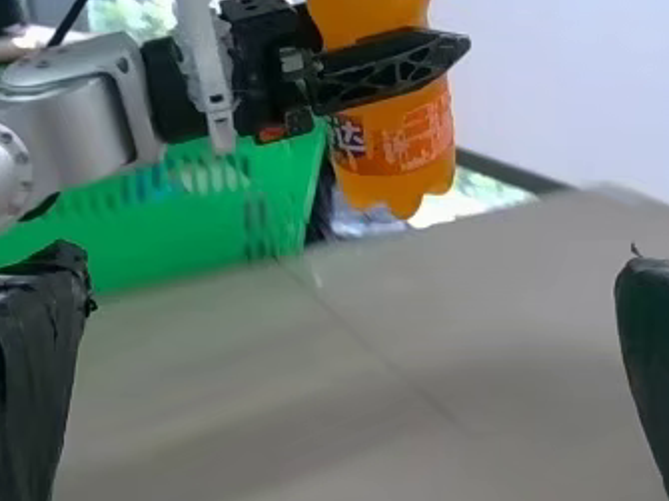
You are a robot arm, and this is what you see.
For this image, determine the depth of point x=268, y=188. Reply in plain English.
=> Estimated at 65.4 cm.
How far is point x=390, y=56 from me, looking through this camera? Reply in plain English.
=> That's 32.1 cm.
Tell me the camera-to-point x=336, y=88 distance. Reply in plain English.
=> I'd estimate 32.7 cm.
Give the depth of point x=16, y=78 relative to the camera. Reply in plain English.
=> About 30.1 cm from the camera.
